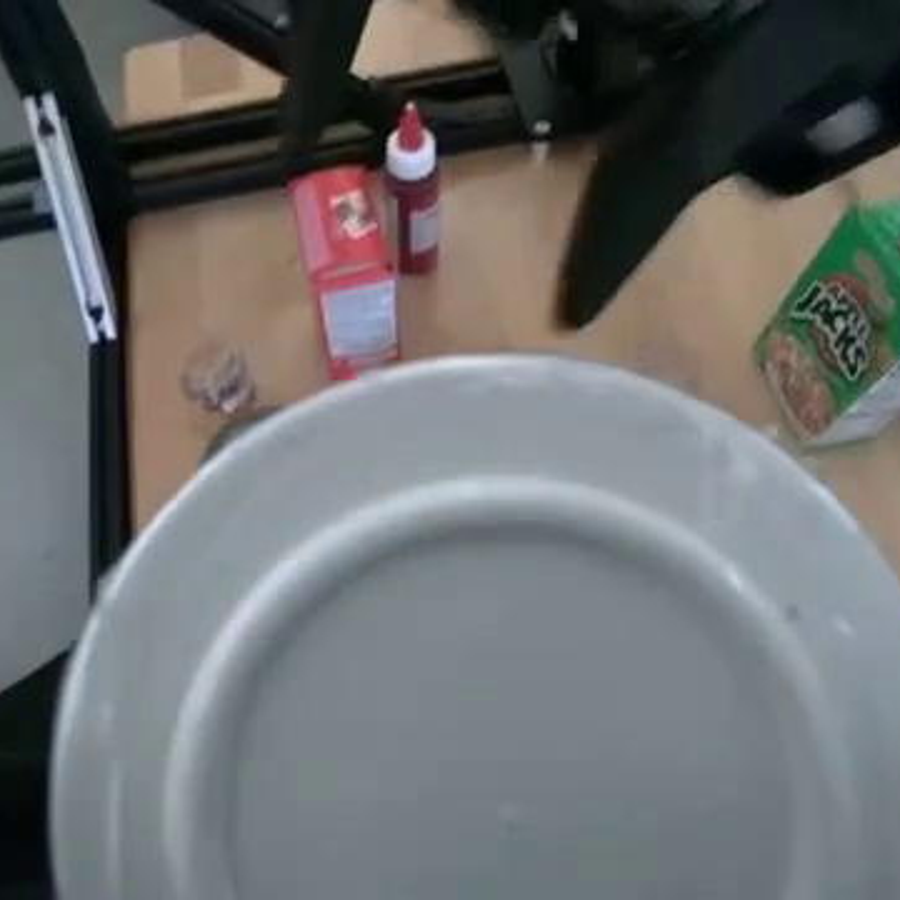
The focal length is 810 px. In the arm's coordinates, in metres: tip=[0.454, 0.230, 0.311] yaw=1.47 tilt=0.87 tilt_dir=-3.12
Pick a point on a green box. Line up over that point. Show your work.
Green box: at (863, 311)
Going straight down, the gripper lands at: (412, 583)
Error right in the image ≈ 0.209 m
Error up in the image ≈ 0.203 m
Image right, in the arm's axes = (cos(yaw), sin(yaw)) = (cos(1.47), sin(1.47)) = (0.101, 0.995)
Image up, in the arm's axes = (-sin(yaw), cos(yaw)) = (-0.995, 0.101)
Move = error right · image right + error up · image up = 0.209 · (0.101, 0.995) + 0.203 · (-0.995, 0.101) = (-0.181, 0.228) m
Target = tip + move = (0.454, 0.230) + (-0.181, 0.228) = (0.273, 0.458) m
Length of the move = √((-0.181)² + 0.228²) = 0.291 m
Lined up before moving (within 0.02 m)? 0.291 ≥ 0.02, so no
